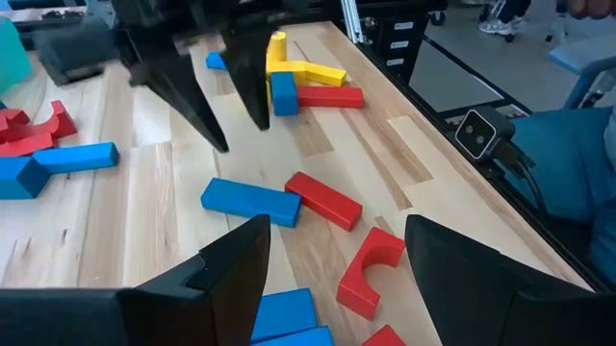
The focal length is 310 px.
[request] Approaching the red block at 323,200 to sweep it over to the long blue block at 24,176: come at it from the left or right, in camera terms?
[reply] right
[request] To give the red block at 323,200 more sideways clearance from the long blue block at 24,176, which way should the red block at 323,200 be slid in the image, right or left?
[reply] right
